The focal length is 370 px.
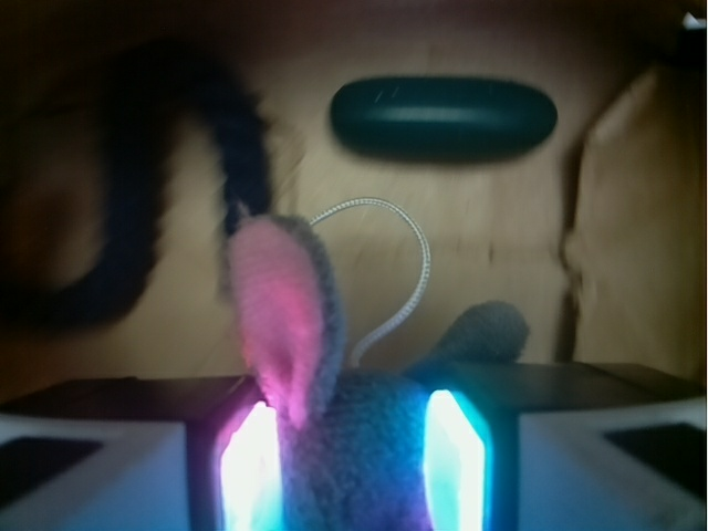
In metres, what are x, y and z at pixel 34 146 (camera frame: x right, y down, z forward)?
(-0.110, -0.045, 0.124)

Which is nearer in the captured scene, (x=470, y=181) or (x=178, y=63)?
(x=178, y=63)

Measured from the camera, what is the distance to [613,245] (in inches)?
4.96

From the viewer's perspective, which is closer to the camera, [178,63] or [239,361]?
[178,63]

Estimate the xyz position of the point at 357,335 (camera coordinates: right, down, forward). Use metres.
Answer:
(0.008, 0.025, 0.139)

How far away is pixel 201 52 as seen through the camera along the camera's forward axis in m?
0.103

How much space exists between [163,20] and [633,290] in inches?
7.30

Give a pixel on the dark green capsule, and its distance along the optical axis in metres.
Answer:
(444, 116), 0.106 metres

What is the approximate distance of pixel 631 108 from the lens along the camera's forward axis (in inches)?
3.90

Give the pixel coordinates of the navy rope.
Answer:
[132, 190]

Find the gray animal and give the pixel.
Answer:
(347, 443)

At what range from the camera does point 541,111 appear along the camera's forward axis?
0.104 meters

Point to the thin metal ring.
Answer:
(399, 266)

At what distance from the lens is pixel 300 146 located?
0.127 meters

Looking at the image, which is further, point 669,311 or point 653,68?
point 669,311

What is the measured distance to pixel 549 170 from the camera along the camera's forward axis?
12.6cm

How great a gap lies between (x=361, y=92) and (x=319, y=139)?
2.4 cm

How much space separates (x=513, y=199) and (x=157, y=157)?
125mm

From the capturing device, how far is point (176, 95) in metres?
0.108

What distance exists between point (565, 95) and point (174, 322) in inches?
6.39

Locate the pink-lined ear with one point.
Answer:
(277,321)

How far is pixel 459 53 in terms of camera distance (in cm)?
11.7
